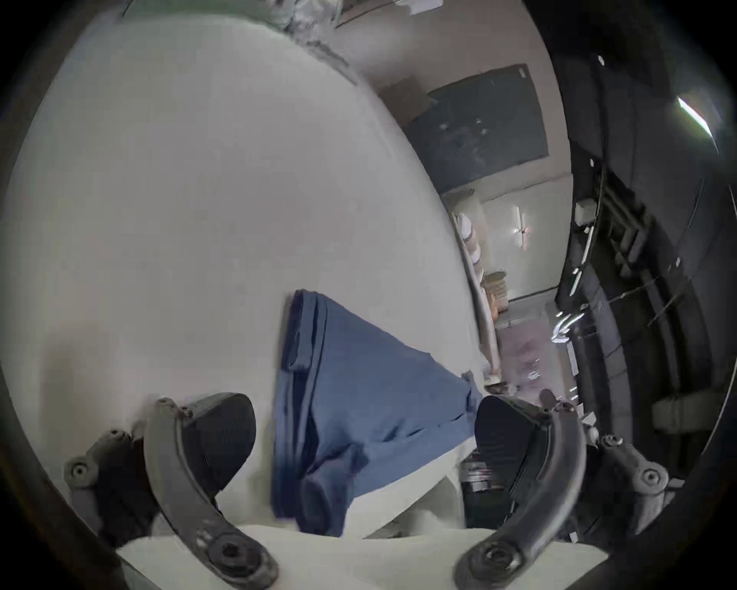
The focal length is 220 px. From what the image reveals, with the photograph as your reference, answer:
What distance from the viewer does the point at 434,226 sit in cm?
68.7

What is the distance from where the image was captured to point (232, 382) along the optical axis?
83mm

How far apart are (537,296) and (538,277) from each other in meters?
1.012

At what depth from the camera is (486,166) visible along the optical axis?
2447mm

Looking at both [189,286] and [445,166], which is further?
[445,166]

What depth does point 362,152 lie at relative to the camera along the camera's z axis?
0.306m

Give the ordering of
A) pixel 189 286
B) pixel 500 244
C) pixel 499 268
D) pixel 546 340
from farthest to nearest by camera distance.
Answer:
pixel 546 340 > pixel 499 268 > pixel 500 244 > pixel 189 286

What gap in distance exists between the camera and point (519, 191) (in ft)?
8.682

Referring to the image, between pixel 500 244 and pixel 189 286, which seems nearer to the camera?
pixel 189 286

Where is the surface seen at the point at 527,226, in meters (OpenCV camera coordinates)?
(2.867, -1.240, 3.159)

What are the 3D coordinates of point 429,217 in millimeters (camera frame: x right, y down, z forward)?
(193, -247, 655)

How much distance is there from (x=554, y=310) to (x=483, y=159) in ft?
17.946

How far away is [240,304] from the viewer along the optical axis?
9.8cm

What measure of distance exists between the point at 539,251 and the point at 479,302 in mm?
3002

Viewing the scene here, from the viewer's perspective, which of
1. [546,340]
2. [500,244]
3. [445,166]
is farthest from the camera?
[546,340]

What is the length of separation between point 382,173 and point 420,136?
265.5cm

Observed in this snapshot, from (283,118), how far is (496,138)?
3.191m

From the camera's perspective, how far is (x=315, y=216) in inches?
6.54

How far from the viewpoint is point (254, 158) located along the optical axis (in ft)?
0.398

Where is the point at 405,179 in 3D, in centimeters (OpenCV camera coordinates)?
(9.6, -30.6, 52.3)

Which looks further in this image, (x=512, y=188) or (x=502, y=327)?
(x=502, y=327)

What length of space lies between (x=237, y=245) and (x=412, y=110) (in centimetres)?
207.9

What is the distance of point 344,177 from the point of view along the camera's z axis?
22.7 centimetres
